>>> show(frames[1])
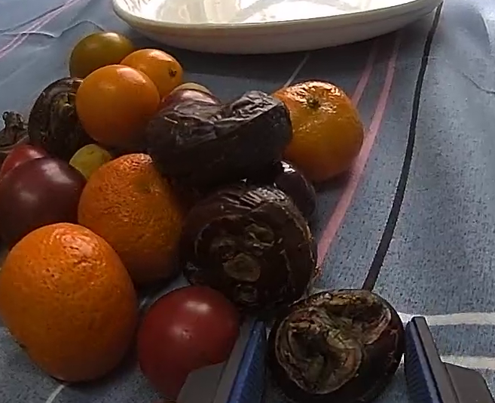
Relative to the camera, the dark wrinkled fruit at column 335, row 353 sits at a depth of 10.5 cm.
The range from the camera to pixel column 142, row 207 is 14.6 cm.
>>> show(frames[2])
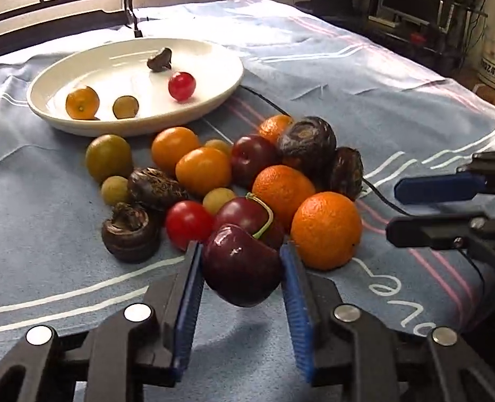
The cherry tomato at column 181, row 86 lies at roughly 32.2 cm from the camera.
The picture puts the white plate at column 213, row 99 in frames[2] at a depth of 28.6 cm.
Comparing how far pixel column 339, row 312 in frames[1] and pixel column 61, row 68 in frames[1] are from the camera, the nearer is pixel column 339, row 312 in frames[1].
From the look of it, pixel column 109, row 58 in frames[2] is 40.3 cm from the camera.
